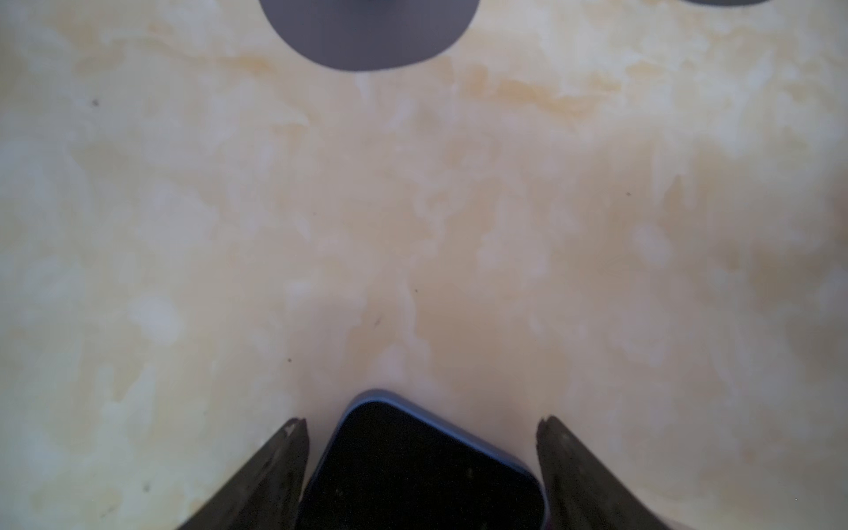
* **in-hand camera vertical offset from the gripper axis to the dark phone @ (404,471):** 0.011m down
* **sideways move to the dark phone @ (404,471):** 0.004m to the left
